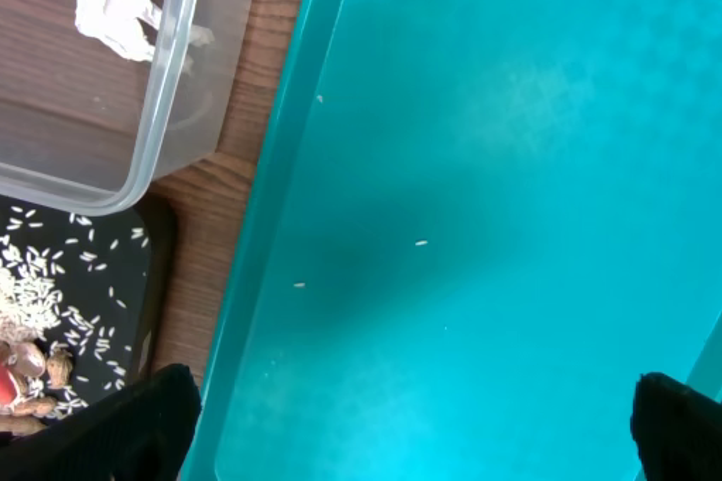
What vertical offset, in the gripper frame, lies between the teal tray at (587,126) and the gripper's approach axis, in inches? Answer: up 0.4 inches
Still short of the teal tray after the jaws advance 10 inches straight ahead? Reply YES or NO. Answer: NO
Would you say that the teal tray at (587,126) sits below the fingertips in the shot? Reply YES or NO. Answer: NO
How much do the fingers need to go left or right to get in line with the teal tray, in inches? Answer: right 3.7 inches
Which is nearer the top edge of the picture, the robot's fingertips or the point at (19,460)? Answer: the robot's fingertips
